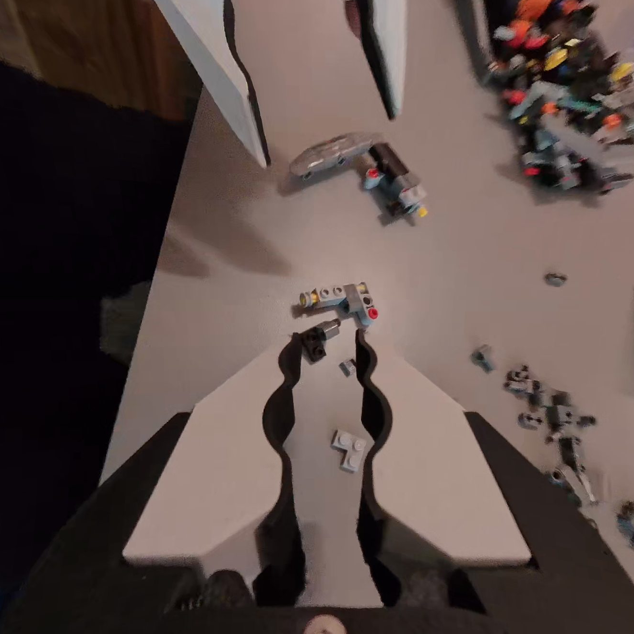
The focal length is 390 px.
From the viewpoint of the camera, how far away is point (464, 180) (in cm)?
28.0

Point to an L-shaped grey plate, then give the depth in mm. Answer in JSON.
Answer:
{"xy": [350, 450], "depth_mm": 183}

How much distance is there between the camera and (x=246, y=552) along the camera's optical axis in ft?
0.20

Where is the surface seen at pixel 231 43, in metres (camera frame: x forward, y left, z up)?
(0.148, 0.028, 0.089)

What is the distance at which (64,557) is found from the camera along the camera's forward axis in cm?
5.8

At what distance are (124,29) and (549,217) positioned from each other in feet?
1.92

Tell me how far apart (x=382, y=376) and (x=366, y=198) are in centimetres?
16.7

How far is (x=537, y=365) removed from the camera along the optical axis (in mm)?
240

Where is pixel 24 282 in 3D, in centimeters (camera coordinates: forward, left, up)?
(28.3, 20.3, 1.9)

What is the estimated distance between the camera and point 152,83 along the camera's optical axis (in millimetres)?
643

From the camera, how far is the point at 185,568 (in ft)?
0.19

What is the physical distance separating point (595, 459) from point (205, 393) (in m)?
0.24

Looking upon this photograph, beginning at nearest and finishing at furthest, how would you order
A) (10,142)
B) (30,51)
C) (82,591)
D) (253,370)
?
(82,591) < (253,370) < (10,142) < (30,51)

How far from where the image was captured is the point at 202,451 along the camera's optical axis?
80mm

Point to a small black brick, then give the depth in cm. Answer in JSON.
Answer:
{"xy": [314, 345], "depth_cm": 19.7}

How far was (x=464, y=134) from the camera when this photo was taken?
298mm

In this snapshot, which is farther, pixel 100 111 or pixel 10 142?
pixel 100 111

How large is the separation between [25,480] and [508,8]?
50.3cm
